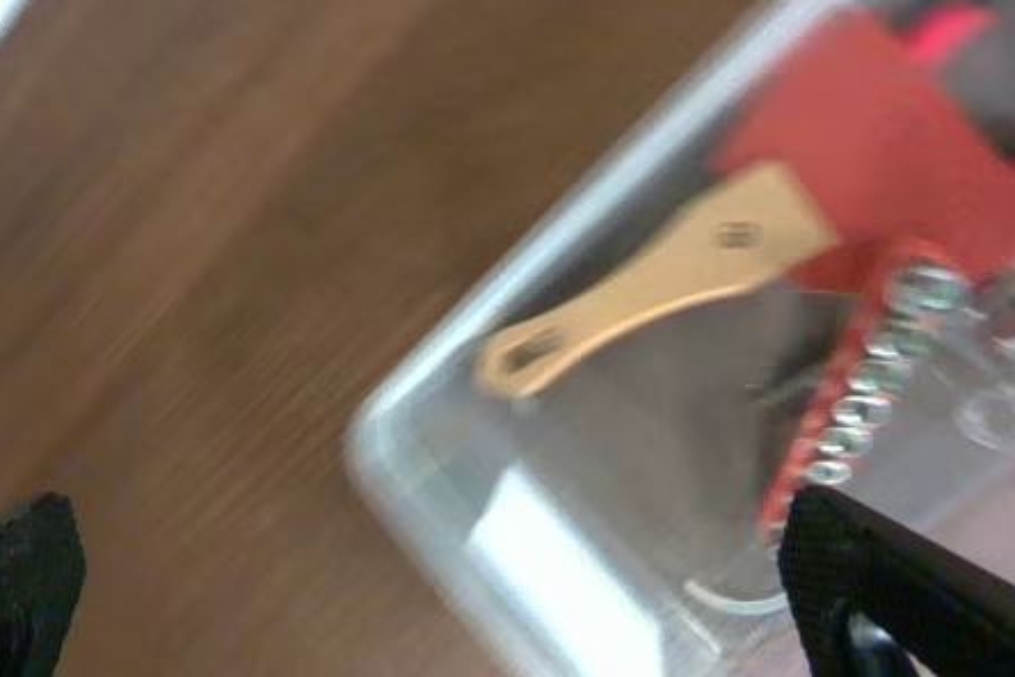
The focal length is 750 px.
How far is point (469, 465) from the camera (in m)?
0.259
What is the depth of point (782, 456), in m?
0.281
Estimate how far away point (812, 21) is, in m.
0.258
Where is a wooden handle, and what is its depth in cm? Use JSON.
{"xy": [750, 227], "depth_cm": 25.1}
